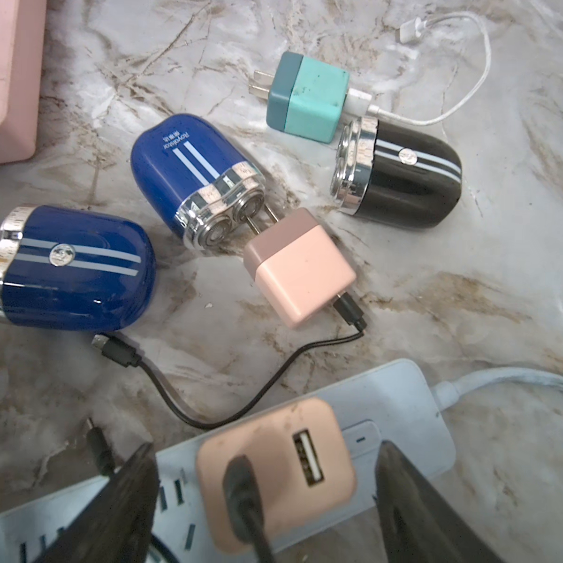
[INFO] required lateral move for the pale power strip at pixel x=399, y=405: right
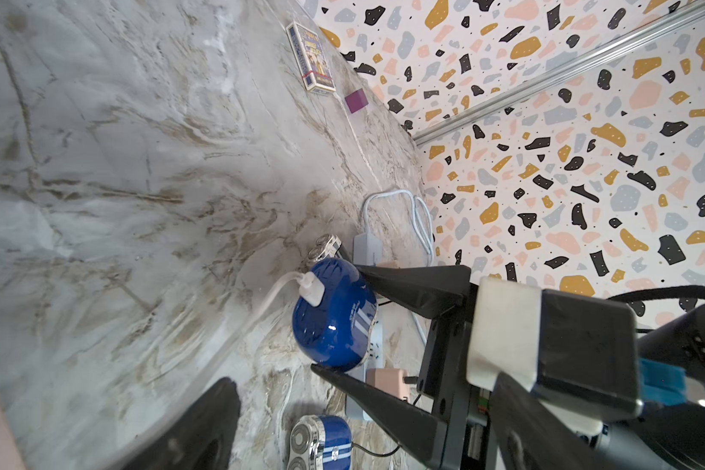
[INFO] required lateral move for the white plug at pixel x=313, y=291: left
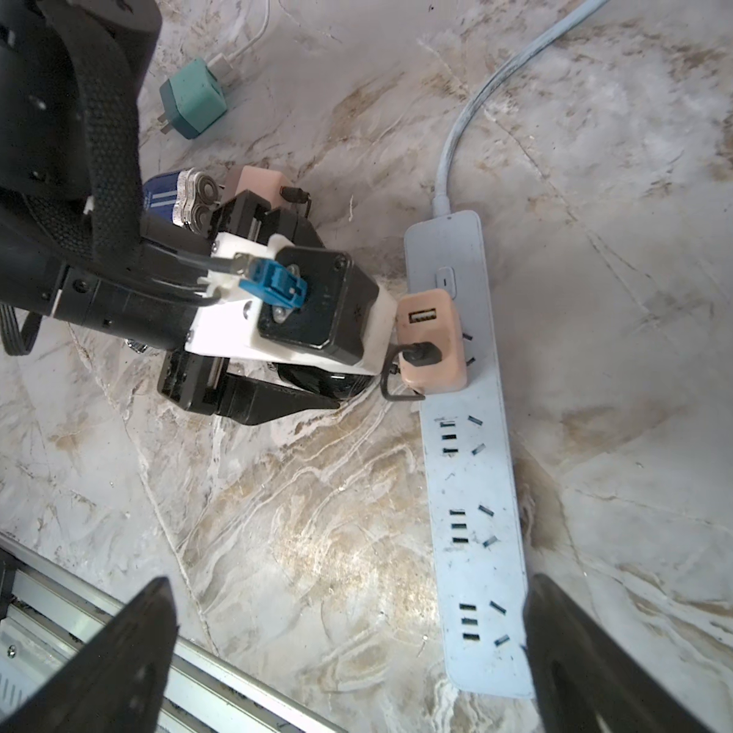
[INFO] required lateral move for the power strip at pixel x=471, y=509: right
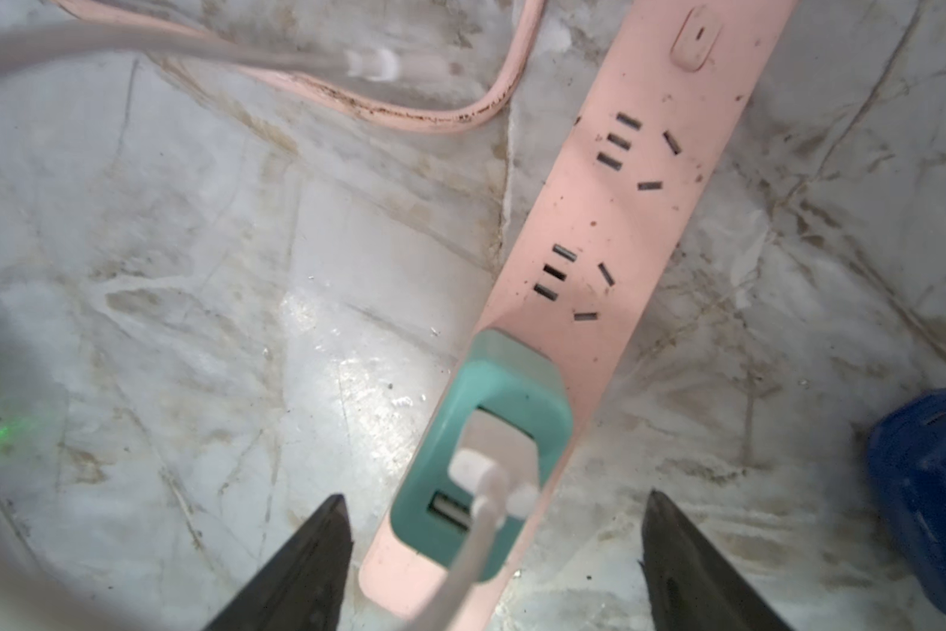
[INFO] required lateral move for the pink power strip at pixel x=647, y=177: right
